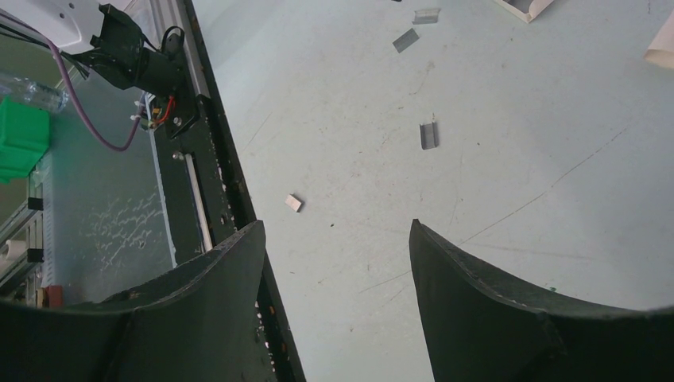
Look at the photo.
**How far away from the viewer does the spot at (645, 299) sit? No need to be exact. Reply in plain English.**
Around 237 millimetres.

**What depth does the camera see the spot at (16, 114) at? No need to be exact. Reply in plain English.**
Approximately 764 millimetres.

**Where along the depth axis is the spot at (300, 223), counting from the camera? No need to be exact. Reply in plain English.**
Somewhere near 397 millimetres.

**Depth difference? the spot at (358, 182) vs. the spot at (441, 361). No need to be exact. Reply in plain English.**
The spot at (358, 182) is farther by 266 millimetres.

